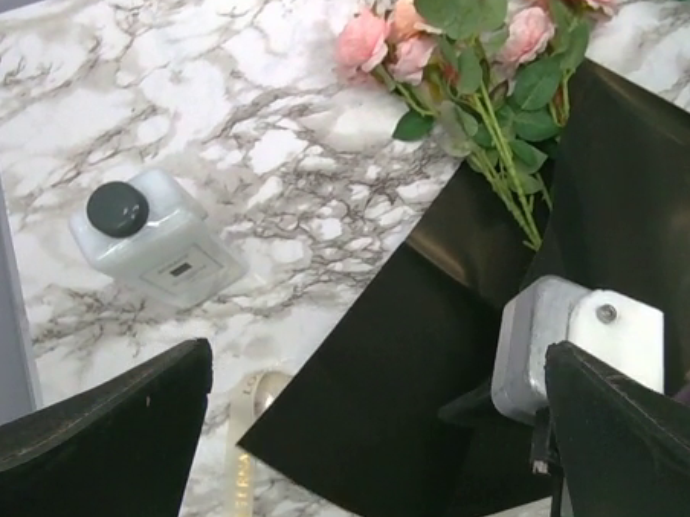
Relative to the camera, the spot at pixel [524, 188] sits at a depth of 0.53 m.
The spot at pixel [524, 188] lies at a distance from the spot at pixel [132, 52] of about 0.42 m.
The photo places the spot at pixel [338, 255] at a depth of 0.56 m.
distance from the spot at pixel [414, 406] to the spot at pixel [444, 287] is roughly 0.11 m
